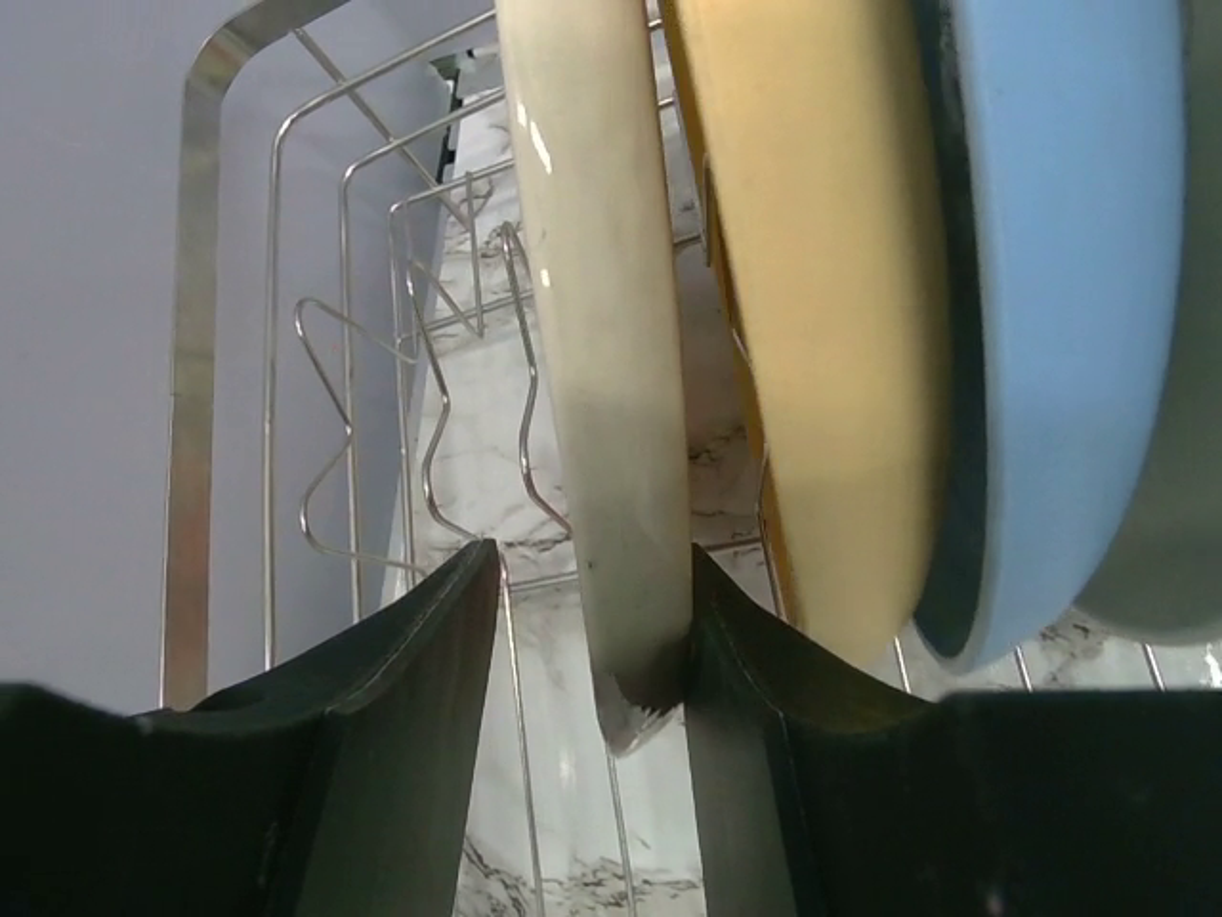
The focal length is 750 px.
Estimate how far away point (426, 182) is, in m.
0.336
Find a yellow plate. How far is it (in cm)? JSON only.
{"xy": [804, 106], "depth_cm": 7.1}
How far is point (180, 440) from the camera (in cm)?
21.3
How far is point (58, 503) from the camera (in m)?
0.222
